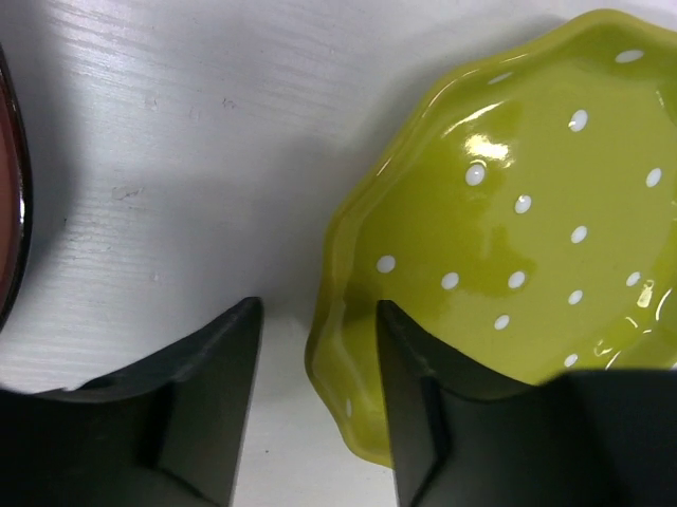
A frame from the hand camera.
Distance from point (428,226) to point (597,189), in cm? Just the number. 7.2
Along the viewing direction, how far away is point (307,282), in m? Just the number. 0.152
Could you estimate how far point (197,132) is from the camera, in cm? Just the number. 12.0
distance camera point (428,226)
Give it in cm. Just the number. 14.6
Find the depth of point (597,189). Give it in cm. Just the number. 16.0
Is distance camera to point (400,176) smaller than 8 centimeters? nope
